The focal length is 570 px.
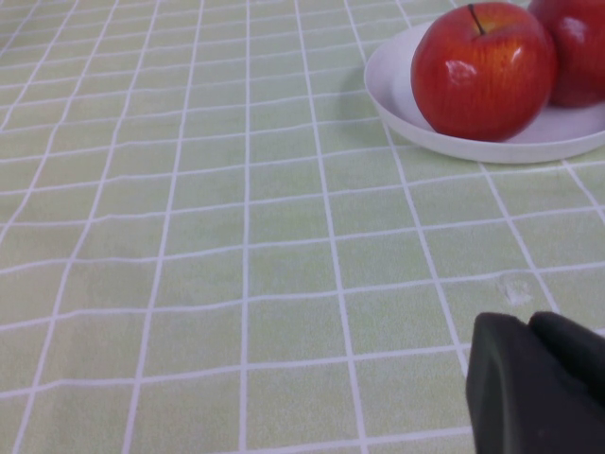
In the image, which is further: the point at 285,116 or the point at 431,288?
the point at 285,116

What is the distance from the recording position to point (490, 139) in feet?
1.099

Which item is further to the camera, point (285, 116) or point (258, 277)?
point (285, 116)

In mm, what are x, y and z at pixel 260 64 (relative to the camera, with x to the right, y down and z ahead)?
(-32, -143, 481)

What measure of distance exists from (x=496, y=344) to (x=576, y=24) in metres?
0.306

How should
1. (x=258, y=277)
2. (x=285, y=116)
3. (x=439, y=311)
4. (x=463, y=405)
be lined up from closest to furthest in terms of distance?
(x=463, y=405) → (x=439, y=311) → (x=258, y=277) → (x=285, y=116)

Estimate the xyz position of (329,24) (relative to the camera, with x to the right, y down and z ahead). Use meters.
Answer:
(0.028, -0.191, 0.522)

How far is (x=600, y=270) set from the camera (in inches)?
10.97

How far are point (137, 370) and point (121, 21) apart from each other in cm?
43.8

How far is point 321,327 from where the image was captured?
27.3 centimetres

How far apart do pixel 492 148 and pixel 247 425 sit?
0.206m

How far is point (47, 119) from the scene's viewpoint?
0.457 metres

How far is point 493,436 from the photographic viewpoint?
2.74 inches

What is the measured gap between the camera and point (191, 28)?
554mm

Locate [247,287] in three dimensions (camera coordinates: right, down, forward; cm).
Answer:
(-2.7, 2.8, 29.9)

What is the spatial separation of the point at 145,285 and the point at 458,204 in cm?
18.0

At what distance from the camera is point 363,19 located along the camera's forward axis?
20.45 inches

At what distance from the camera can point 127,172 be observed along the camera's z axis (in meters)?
0.390

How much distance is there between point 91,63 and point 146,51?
1.97 inches

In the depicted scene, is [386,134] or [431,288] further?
[386,134]

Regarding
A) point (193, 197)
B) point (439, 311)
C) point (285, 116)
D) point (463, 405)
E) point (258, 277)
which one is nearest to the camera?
point (463, 405)

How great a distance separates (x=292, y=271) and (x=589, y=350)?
0.215 meters

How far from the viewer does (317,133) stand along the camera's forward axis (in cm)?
39.5
